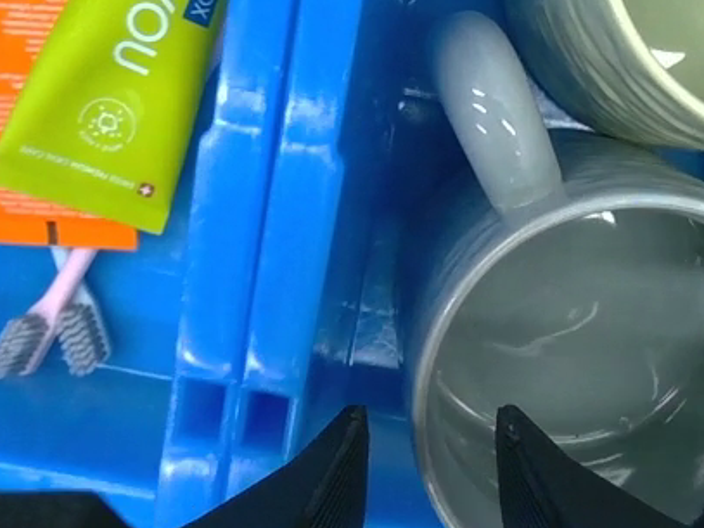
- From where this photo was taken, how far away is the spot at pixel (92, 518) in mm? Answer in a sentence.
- Looking through the camera, the spot at pixel (92, 518) is about 36 millimeters away.
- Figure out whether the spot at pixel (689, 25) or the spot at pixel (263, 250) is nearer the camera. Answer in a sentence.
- Looking at the spot at pixel (263, 250) and the spot at pixel (689, 25), what sits nearer the lens is the spot at pixel (263, 250).
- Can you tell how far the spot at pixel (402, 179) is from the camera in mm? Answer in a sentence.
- The camera depth at the spot at pixel (402, 179) is 222 millimeters.
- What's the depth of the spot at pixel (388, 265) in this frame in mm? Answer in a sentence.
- The distance between the lens and the spot at pixel (388, 265) is 229 millimeters.
